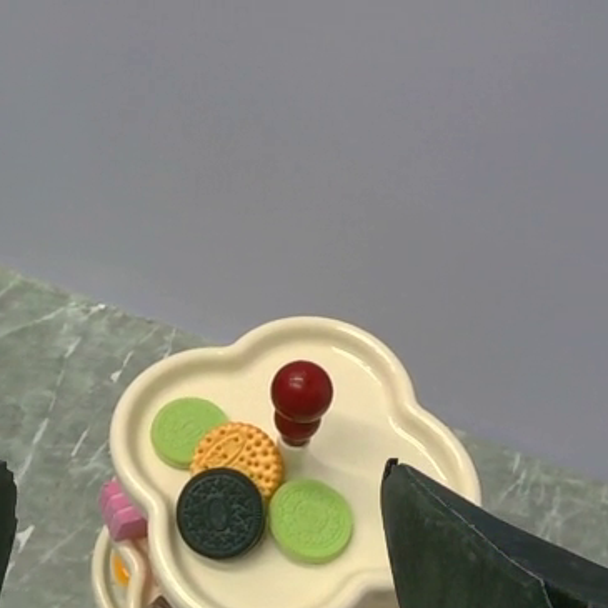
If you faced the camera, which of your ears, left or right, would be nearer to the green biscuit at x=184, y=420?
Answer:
Right
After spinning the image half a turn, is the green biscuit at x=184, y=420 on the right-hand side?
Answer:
Yes
